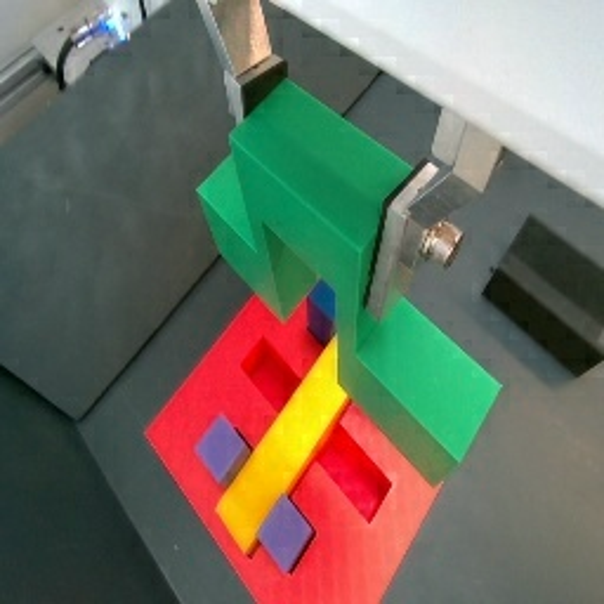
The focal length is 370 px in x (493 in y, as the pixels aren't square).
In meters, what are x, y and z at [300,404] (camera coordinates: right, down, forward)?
(0.005, 0.067, 0.330)

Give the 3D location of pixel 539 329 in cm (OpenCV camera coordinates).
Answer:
(27.1, 2.0, 40.7)

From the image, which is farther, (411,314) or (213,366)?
(213,366)

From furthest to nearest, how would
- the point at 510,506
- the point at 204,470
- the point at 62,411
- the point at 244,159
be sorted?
the point at 62,411 → the point at 510,506 → the point at 204,470 → the point at 244,159

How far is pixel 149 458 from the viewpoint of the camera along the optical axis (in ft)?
1.320

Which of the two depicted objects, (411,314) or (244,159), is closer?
(244,159)

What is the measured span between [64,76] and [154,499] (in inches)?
21.06

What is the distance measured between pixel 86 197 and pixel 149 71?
126 millimetres

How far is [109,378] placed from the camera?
42.7 centimetres

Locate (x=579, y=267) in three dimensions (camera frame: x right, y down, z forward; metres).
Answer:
(0.325, -0.032, 0.418)

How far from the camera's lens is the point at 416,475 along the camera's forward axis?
0.330 meters

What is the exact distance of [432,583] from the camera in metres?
0.346

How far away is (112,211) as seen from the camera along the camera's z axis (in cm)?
40.9

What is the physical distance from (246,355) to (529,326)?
1.046ft

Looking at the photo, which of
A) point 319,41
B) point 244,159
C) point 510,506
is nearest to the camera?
point 244,159

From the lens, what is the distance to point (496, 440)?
0.386 m

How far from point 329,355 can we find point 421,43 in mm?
285

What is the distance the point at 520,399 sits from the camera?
0.399 meters

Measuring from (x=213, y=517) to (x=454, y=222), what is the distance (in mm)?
391

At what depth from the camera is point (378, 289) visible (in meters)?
0.136

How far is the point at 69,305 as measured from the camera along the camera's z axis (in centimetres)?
39.7

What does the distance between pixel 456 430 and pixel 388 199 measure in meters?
0.084

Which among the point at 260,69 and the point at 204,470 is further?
the point at 204,470
